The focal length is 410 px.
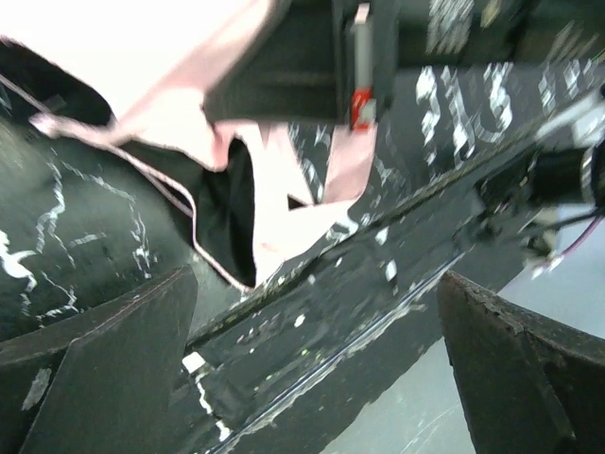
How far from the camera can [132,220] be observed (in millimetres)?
221

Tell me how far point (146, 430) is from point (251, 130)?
17.2 cm

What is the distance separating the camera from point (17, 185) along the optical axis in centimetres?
19.4

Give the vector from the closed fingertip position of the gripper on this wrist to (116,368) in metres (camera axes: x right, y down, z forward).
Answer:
(-0.047, 0.014, -0.053)

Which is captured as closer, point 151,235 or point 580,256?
point 151,235

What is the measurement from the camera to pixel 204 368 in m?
0.246

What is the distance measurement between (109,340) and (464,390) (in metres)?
0.099

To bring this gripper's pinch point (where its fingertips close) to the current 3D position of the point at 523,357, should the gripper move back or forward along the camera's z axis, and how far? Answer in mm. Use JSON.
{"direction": "back", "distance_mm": 65}

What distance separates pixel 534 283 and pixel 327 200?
0.302 meters

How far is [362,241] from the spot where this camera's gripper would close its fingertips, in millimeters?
166

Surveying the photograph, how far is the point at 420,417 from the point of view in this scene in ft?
1.137

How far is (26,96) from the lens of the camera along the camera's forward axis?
0.188 m

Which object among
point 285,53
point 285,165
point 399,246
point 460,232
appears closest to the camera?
point 285,53

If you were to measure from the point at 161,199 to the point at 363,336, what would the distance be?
0.585 ft

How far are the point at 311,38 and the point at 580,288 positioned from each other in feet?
1.643

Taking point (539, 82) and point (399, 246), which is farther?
point (539, 82)

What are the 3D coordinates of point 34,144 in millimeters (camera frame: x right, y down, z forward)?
(-126, -39, 197)

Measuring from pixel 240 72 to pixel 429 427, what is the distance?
0.327 meters

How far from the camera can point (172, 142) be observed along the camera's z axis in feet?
0.721

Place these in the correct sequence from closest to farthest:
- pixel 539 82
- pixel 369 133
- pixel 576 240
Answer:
pixel 369 133 < pixel 539 82 < pixel 576 240

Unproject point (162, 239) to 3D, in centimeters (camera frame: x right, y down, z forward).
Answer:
(-7.7, 0.7, 22.9)

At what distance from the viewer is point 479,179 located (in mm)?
386

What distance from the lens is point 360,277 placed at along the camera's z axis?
30.9cm

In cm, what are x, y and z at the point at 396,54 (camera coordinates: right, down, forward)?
(4.2, -7.6, 17.9)

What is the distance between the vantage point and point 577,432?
66mm

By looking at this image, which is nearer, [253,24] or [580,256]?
[253,24]

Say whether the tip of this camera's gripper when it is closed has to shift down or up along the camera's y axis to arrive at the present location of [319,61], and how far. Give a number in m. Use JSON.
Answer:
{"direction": "up", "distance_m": 0.101}
